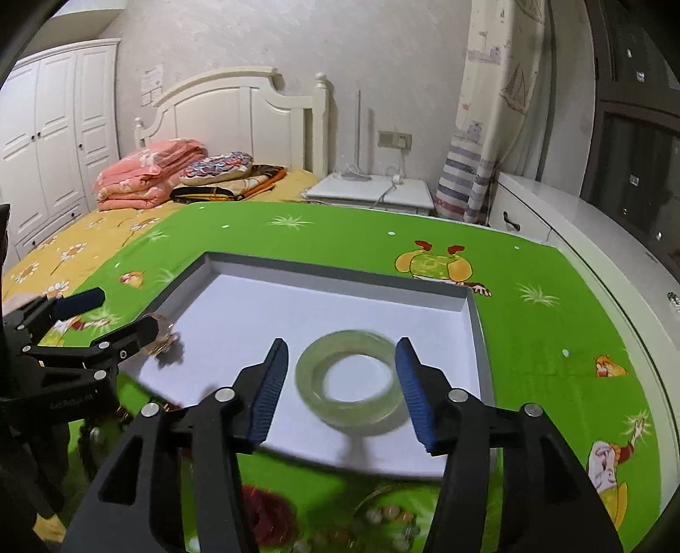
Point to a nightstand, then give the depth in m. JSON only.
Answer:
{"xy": [374, 194], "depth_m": 1.045}

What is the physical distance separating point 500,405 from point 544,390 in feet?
0.178

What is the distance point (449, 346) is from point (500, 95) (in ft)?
2.599

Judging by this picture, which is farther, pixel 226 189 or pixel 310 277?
pixel 226 189

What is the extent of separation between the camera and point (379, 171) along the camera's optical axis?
1310mm

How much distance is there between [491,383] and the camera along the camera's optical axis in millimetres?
147

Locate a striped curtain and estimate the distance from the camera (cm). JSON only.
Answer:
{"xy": [489, 128], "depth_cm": 63.8}

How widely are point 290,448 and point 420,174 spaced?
4.568 feet

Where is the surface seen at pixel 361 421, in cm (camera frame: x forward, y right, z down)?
(15.7, 1.3, 9.4)

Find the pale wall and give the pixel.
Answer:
(383, 47)

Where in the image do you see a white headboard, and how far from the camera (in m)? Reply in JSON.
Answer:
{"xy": [238, 106], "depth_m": 1.182}

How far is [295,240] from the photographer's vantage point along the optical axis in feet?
1.198

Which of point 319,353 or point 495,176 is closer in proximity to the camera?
point 319,353

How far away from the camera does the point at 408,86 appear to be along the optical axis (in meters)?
1.013

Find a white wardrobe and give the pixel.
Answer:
[55, 136]

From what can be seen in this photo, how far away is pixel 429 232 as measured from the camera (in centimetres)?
39.6

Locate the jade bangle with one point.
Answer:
[349,377]

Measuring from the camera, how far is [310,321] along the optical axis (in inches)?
9.23

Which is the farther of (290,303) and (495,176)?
(495,176)

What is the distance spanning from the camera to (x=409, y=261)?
12.82 inches

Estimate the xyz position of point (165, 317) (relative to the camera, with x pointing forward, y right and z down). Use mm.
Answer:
(214, -172, 36)

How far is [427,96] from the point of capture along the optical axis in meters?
1.024

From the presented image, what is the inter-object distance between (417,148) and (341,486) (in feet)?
4.591
